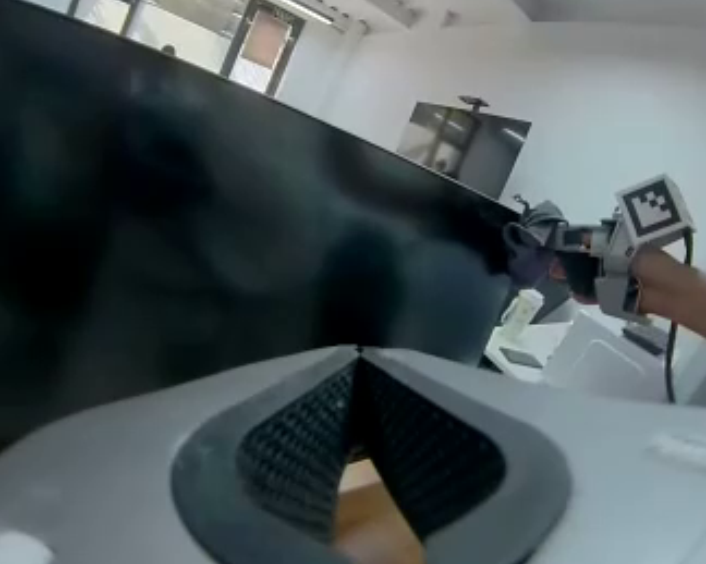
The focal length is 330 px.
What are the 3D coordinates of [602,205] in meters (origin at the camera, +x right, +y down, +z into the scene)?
(1.500, -0.375, 1.676)

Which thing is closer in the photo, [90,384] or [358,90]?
[90,384]

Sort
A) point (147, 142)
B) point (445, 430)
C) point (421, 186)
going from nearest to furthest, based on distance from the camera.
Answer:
1. point (445, 430)
2. point (147, 142)
3. point (421, 186)

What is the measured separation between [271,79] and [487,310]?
517.7 centimetres

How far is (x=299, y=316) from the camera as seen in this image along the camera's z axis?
0.856 feet

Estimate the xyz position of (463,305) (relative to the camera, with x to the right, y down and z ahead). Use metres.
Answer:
(0.127, 0.031, 0.381)

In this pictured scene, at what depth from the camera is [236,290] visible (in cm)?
22.3

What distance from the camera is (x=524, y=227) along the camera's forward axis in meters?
0.38

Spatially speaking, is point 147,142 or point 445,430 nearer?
point 445,430

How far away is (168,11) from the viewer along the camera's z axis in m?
3.19

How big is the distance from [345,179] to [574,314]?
2.02 m

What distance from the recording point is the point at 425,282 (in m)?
0.33

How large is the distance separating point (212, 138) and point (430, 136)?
2.48 metres

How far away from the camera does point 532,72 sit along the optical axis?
6.529 ft

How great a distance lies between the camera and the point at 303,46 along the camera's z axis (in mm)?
4092

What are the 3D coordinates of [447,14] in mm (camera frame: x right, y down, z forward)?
(1074, -2805, 2684)

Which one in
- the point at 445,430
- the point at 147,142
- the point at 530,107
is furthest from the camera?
the point at 530,107

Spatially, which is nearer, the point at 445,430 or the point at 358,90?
the point at 445,430

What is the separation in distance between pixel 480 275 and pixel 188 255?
1.015 ft

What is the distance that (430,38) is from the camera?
113.62 inches

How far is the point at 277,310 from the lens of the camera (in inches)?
9.76

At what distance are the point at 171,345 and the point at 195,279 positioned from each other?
0.171 feet

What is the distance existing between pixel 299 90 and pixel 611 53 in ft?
13.70
